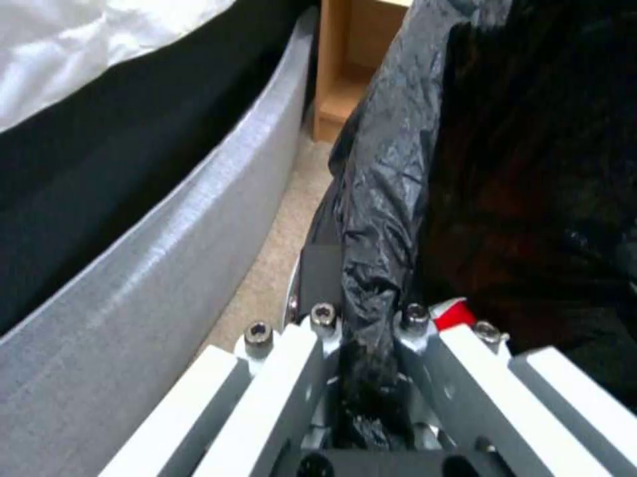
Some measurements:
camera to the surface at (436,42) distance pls 13.5 cm
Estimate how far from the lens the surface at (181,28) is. 32.8 cm
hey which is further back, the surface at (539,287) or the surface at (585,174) the surface at (539,287)
